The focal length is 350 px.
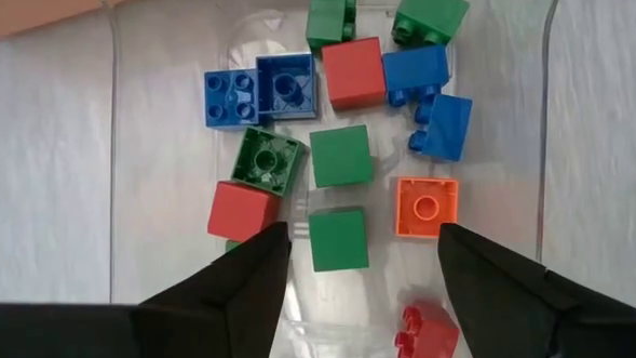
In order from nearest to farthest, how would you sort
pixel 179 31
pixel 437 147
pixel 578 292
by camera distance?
1. pixel 578 292
2. pixel 437 147
3. pixel 179 31

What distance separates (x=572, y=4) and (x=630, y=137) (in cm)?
8.5

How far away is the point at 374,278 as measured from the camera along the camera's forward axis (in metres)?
0.217

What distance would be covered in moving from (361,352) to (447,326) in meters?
0.062

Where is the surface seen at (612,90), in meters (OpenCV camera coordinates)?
(0.174, -0.052, 0.202)

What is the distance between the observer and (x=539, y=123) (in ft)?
0.676

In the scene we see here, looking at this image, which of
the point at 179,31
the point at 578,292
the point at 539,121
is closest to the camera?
the point at 578,292

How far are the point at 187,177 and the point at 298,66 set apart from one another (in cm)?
10.2

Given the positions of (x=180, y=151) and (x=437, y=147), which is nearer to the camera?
(x=437, y=147)

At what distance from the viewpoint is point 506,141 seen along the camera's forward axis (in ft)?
0.683

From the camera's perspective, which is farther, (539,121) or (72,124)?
(72,124)

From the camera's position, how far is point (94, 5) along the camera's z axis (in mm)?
235

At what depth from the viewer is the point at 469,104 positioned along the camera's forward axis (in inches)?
7.12

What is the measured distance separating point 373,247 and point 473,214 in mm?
64

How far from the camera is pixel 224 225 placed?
19.7cm

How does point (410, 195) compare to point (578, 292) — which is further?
point (410, 195)

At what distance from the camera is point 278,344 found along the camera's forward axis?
0.732 feet

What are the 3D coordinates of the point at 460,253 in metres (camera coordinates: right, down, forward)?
(0.037, 0.019, 0.090)

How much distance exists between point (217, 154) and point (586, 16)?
0.239 metres

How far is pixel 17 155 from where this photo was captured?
242mm

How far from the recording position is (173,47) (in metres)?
0.229

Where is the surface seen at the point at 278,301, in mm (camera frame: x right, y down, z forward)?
(-11, 32, 92)

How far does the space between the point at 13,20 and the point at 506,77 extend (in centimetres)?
31.4
